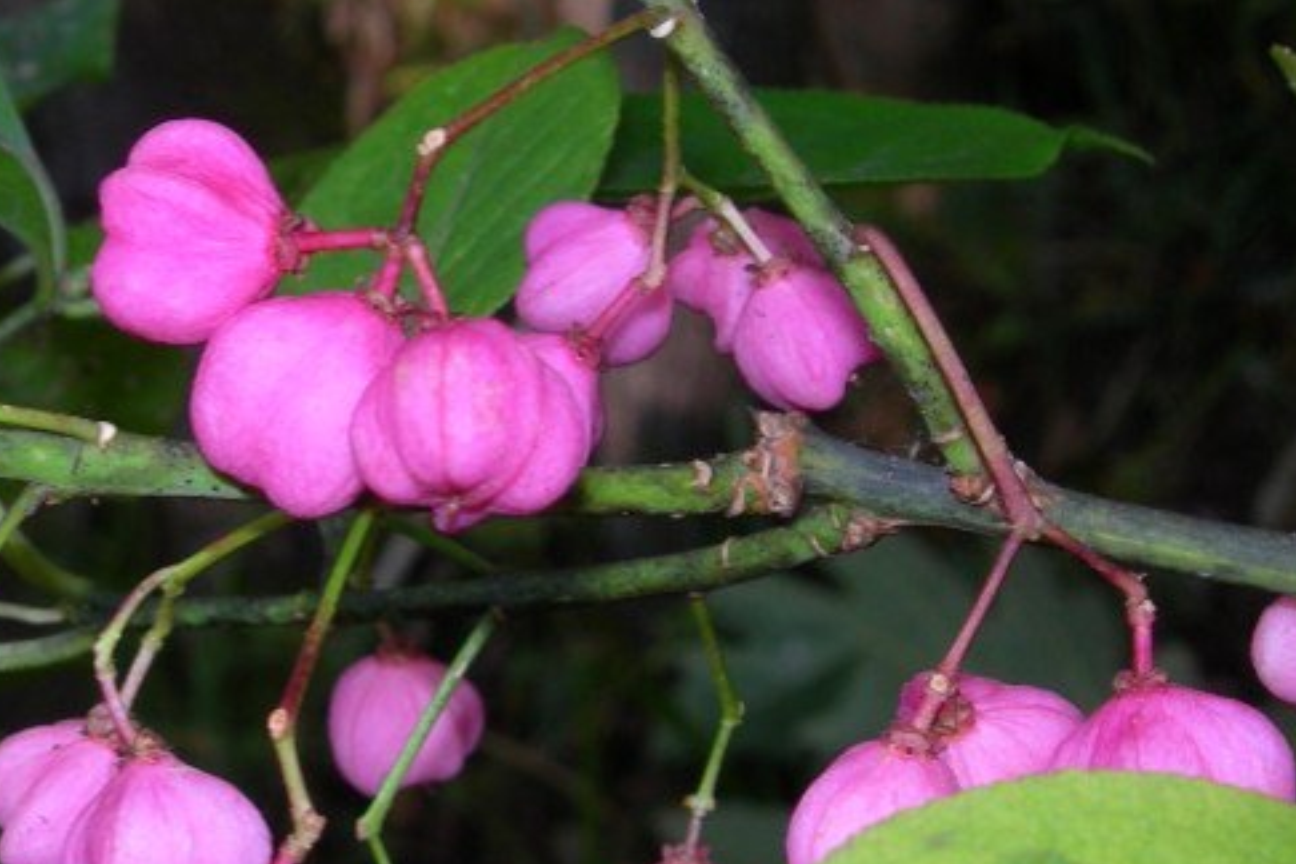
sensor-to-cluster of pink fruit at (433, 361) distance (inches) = 8.3
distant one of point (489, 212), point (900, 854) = point (489, 212)
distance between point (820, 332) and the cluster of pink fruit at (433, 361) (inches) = 1.6
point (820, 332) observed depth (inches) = 9.5
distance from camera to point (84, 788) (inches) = 9.4
